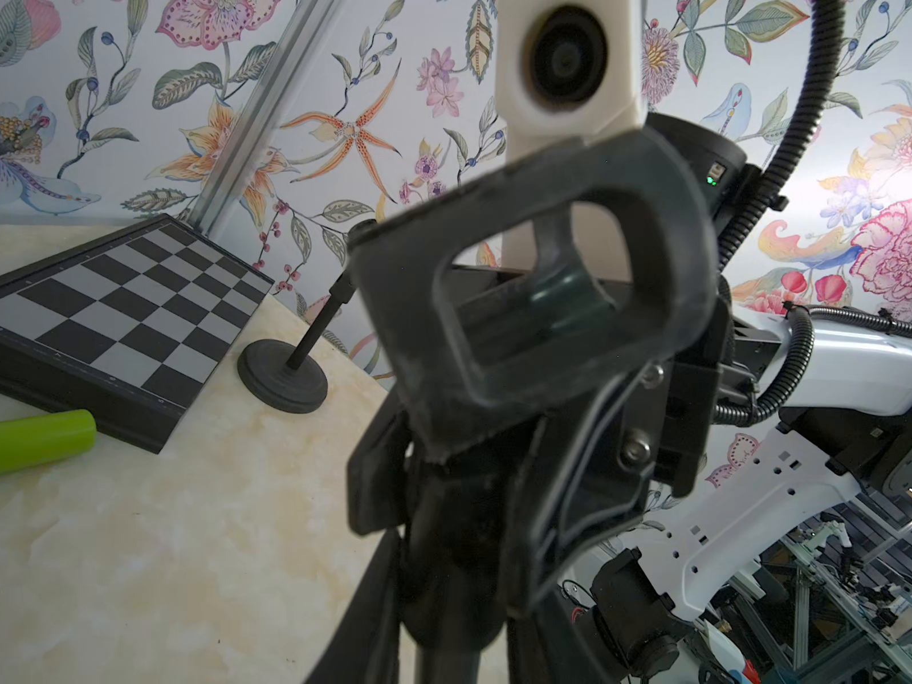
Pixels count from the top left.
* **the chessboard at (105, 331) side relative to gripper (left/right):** left
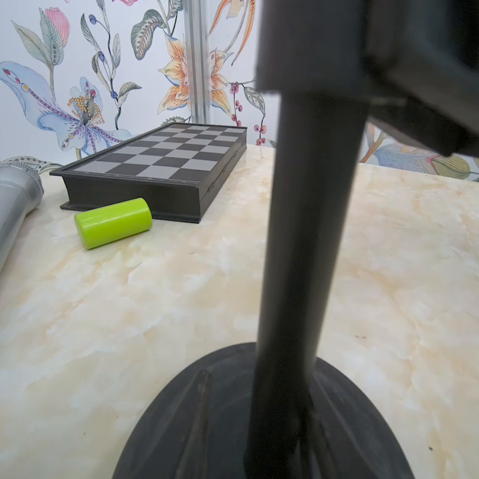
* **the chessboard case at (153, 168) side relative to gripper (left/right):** left
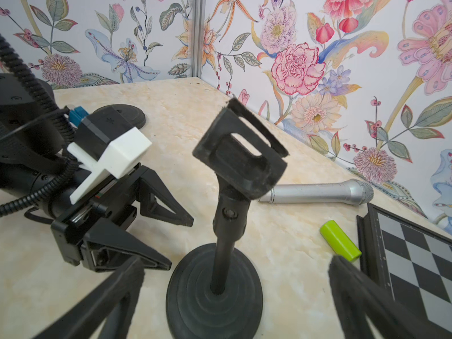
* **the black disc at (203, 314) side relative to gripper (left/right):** left
